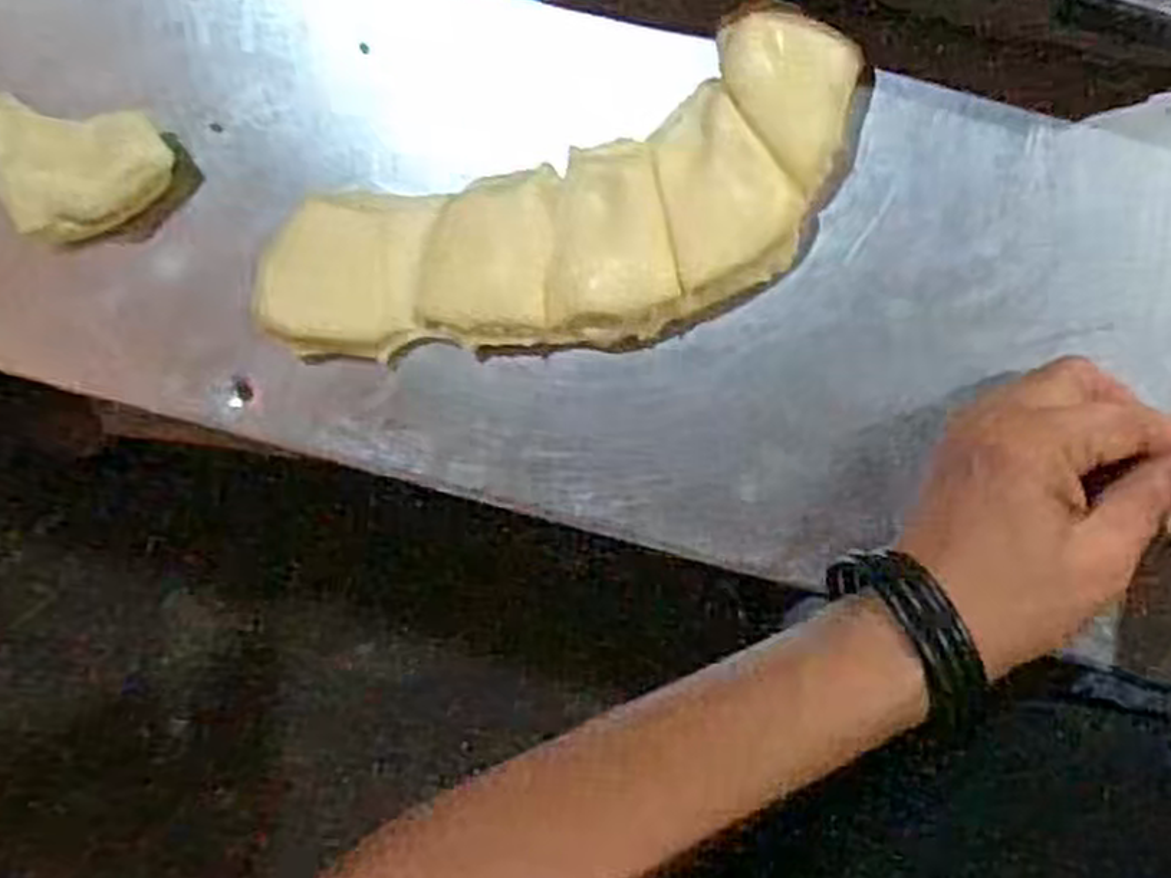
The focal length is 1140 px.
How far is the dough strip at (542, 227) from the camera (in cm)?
42.7
